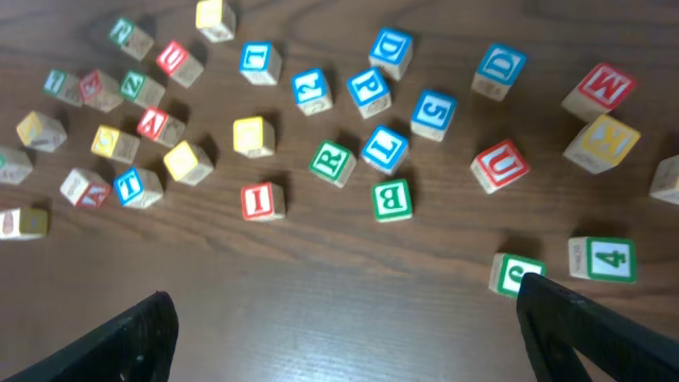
After a left-right flip of the picture, where would the yellow-topped cube at 253,131 sit relative to the yellow block at 609,141: right or left? Answer: Right.
Does nudging the yellow-topped cube at 253,131 on its right side, as the camera sees it, move it closer or farther, relative to the yellow block at 609,141? Answer: Farther.
